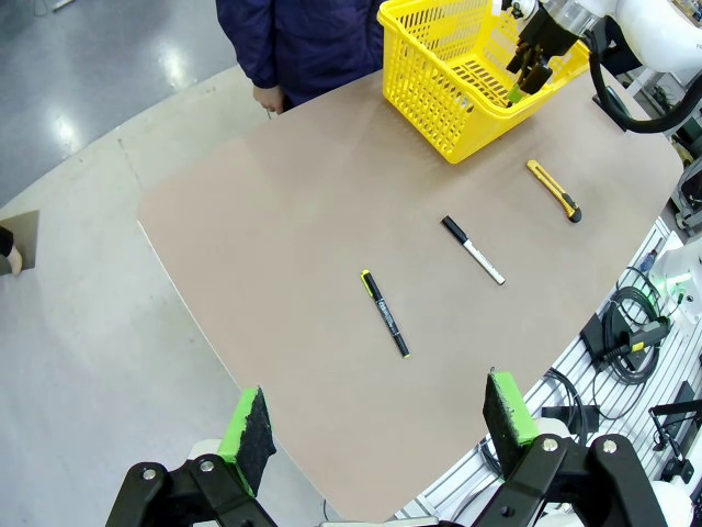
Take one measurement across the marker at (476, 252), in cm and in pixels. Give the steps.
Physical span: about 13.7 cm
Endpoints: (444, 218), (504, 282)
Span in the image = sqrt((504 - 444)^2 + (282 - 218)^2) = 88 px
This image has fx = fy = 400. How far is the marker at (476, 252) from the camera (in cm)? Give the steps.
Depth = focal length * physical span / span in the image = 400 * 13.7 / 88 = 62.3 cm
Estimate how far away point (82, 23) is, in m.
1.828
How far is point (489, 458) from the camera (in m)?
0.618
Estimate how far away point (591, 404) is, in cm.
69.4
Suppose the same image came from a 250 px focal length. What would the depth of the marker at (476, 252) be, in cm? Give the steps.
Depth = focal length * physical span / span in the image = 250 * 13.7 / 88 = 38.9 cm
